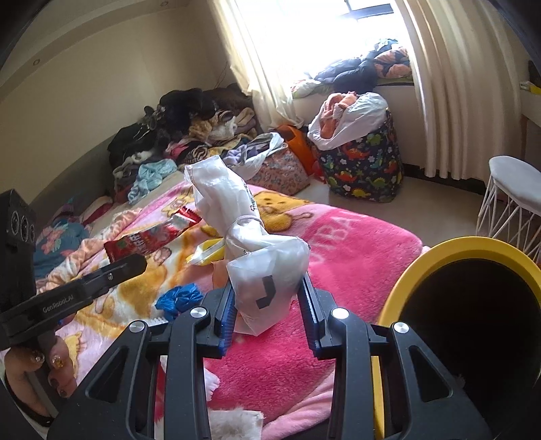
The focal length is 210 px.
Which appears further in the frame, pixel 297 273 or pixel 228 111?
pixel 228 111

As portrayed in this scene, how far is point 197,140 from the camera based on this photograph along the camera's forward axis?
5.178 ft

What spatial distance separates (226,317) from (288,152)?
1.483 meters

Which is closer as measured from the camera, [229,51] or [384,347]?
[384,347]

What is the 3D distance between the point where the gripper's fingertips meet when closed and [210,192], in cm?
8.9

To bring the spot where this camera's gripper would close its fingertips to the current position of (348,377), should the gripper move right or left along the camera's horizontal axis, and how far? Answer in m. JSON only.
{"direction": "right", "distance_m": 0.023}

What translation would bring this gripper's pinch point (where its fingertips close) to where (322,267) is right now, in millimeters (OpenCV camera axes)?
(69, 24, 134)

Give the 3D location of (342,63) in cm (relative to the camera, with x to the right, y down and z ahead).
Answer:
(52.0, -113.9, 109.7)

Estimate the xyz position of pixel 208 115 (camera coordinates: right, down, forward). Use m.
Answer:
(-0.496, -0.871, 1.490)

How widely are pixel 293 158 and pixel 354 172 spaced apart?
0.542m

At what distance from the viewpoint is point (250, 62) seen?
4.552 ft

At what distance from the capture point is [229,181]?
0.173m

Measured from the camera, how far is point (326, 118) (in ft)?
3.324

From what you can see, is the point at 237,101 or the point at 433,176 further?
the point at 237,101

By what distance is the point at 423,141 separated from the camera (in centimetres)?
92.6

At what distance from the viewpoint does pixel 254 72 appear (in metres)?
1.424

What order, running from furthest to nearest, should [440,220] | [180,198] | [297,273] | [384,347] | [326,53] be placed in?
[326,53]
[440,220]
[180,198]
[297,273]
[384,347]

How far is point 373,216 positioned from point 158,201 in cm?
107.5

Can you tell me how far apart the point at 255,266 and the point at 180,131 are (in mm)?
1730

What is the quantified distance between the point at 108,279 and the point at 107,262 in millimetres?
529

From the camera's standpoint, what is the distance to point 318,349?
0.220 feet

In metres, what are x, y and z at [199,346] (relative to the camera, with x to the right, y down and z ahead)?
(-0.027, 0.047, 0.066)

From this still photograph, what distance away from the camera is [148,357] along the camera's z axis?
2.30 inches

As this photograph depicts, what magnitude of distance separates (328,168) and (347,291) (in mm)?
1087

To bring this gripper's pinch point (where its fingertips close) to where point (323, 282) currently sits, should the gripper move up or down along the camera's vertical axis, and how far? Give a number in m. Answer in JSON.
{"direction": "down", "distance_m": 0.037}

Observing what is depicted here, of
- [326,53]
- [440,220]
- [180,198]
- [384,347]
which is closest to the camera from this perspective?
[384,347]

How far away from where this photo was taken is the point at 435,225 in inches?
31.78
